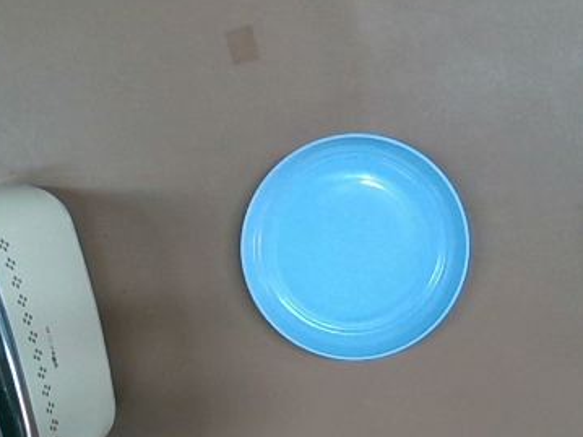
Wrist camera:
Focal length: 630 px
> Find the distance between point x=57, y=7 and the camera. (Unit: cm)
about 56.3 cm
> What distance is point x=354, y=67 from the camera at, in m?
about 0.561 m
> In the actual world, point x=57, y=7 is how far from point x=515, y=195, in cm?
about 43.5 cm
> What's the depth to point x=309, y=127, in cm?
about 56.6 cm
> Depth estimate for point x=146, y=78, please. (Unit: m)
about 0.566 m
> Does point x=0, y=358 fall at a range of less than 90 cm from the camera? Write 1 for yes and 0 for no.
1
